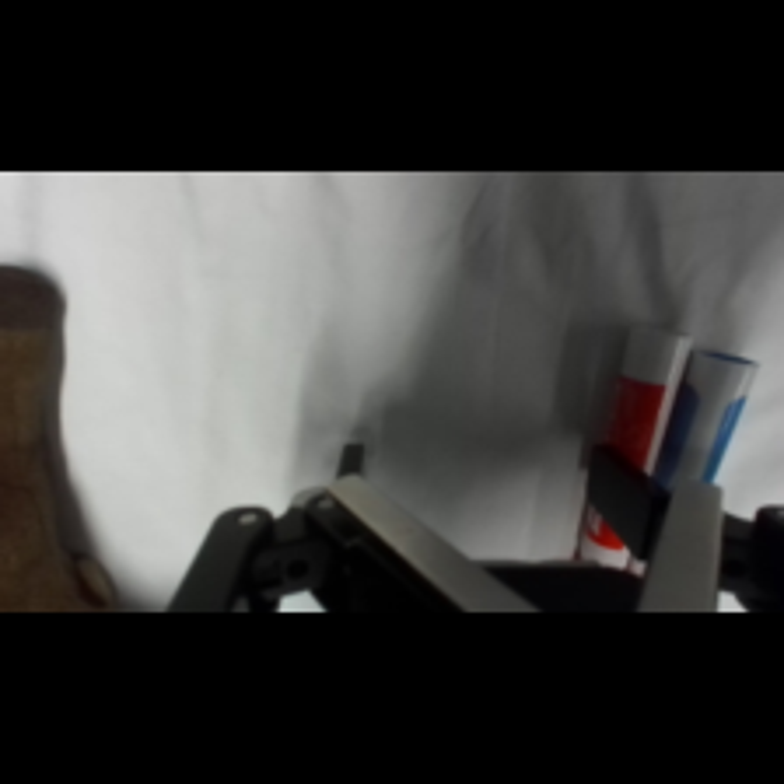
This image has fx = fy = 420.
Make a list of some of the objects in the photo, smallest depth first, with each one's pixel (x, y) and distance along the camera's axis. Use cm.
- blue and white marker: [715, 386]; 13.6 cm
- red and white marker: [649, 379]; 13.9 cm

